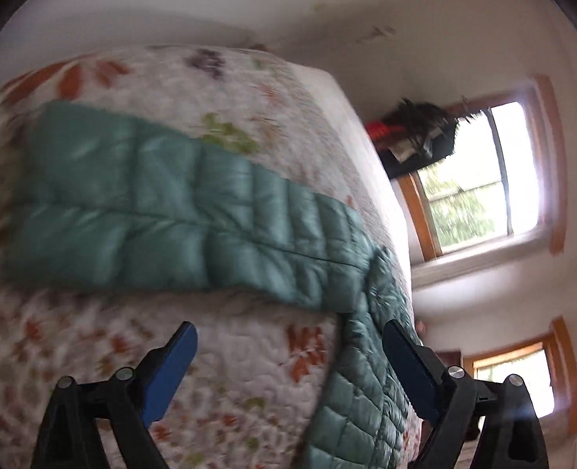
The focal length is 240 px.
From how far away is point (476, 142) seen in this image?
5.238 feet

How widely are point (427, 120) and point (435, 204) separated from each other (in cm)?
99.4

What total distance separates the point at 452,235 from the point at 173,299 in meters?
2.761

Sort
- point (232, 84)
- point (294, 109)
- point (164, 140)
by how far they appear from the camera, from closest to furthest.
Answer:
point (164, 140), point (232, 84), point (294, 109)

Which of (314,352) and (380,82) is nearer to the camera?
(314,352)

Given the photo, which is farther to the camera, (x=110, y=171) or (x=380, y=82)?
(x=380, y=82)

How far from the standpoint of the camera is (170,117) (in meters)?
0.186

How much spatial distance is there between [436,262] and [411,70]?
1.853 m

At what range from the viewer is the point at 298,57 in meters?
1.538

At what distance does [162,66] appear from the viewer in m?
0.192

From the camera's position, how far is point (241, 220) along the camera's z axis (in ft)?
0.646

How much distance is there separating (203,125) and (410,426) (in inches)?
34.07

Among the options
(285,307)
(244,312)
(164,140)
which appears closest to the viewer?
(164,140)

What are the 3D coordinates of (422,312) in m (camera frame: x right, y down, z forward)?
(1.745, 0.981, 2.690)

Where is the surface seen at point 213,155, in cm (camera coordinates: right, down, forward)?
(-6.2, -6.7, 18.9)

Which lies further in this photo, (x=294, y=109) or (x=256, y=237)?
(x=294, y=109)

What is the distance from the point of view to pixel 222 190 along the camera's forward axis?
0.188 meters

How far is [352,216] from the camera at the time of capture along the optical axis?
14.19 inches

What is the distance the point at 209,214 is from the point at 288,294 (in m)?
0.105

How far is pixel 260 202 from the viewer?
0.726 ft

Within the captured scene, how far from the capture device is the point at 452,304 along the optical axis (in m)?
2.470

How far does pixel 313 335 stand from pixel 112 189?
242 millimetres

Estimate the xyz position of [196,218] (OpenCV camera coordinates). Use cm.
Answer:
(-6.4, -1.2, 16.1)
